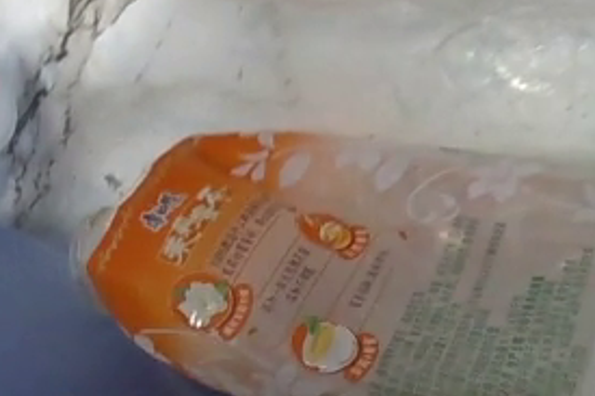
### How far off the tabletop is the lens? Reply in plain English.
The camera is at 0.189 m.

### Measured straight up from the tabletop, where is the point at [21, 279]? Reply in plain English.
Its height is 0.045 m.

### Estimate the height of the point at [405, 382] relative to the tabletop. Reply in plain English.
It's 0.056 m up.

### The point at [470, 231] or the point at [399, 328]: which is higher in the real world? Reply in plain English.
It's the point at [399, 328].

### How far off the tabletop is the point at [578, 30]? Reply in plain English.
Its height is 0.000 m.

